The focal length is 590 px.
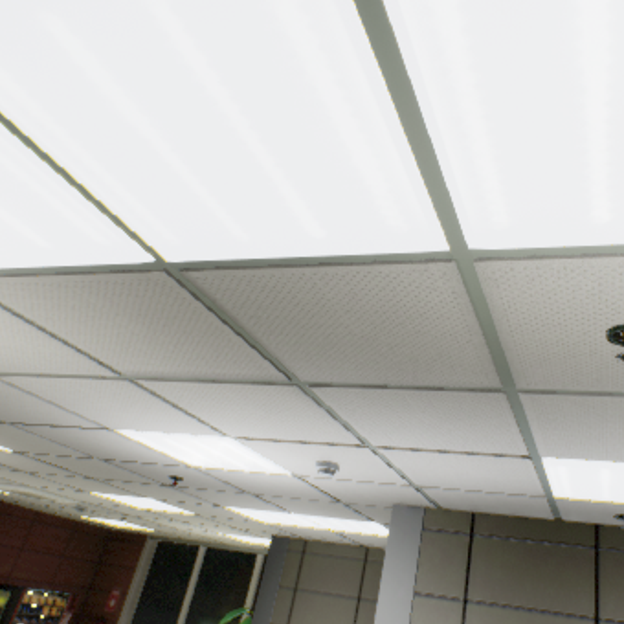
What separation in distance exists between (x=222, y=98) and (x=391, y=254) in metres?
0.64

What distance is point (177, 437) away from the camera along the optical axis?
439 cm

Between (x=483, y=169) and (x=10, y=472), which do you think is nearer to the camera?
(x=483, y=169)

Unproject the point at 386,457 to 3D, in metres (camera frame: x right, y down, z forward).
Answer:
(0.51, 0.95, 3.83)

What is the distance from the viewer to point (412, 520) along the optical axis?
5014 mm

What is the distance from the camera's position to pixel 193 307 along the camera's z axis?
2.31 meters

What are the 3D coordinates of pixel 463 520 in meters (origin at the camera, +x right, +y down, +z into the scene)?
(1.30, 1.77, 4.85)

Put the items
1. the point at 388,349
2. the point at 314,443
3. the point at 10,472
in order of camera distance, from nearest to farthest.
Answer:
the point at 388,349 → the point at 314,443 → the point at 10,472

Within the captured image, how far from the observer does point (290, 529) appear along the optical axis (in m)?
8.31

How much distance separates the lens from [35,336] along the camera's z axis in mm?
3006

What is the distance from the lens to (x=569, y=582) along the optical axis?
4.26 m

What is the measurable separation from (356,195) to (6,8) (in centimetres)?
78

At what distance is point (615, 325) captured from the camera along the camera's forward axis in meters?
1.71

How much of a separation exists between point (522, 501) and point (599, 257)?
3.26m

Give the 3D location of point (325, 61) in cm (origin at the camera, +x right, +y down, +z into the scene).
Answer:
(3, -48, 114)

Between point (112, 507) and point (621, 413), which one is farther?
point (112, 507)

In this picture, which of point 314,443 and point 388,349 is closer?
point 388,349

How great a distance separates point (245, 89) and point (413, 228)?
545 millimetres

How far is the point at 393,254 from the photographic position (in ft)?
5.55

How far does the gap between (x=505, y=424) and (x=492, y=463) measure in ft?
2.50

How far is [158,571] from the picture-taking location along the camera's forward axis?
43.3 ft

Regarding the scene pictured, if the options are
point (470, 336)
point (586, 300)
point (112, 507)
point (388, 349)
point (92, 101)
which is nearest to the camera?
point (92, 101)

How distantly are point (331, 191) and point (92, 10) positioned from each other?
602 millimetres
